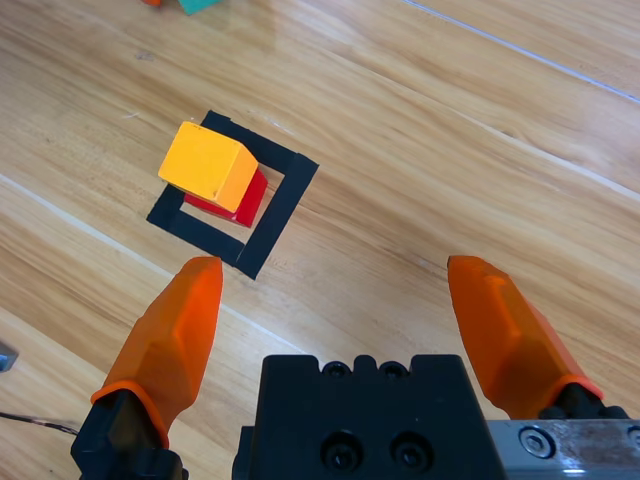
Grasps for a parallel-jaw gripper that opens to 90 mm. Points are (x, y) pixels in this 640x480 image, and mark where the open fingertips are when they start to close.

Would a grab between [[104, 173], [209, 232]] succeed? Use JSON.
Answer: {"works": false, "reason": "slips"}

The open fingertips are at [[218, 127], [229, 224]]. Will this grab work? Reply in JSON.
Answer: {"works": true}

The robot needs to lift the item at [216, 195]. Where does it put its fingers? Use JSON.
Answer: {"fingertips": [[196, 120], [243, 232]]}

